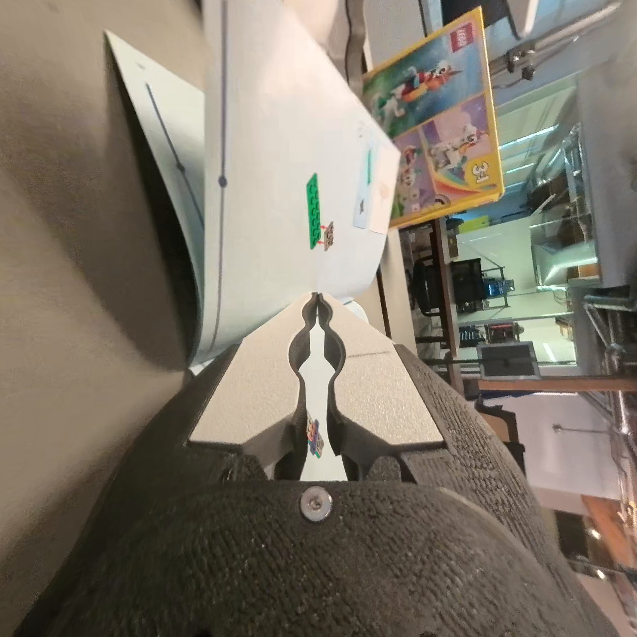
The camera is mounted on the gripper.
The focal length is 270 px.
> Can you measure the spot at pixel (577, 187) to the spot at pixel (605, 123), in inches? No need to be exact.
Roughly 48 in in a straight line.
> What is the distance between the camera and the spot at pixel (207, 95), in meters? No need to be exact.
0.07 m or so.
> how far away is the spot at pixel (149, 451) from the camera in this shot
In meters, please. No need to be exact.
I'd estimate 0.06 m.
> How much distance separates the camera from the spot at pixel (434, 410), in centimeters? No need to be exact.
7 cm, roughly.
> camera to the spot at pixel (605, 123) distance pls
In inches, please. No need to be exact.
It's roughly 136 in from the lens.
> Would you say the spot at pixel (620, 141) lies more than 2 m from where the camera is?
yes
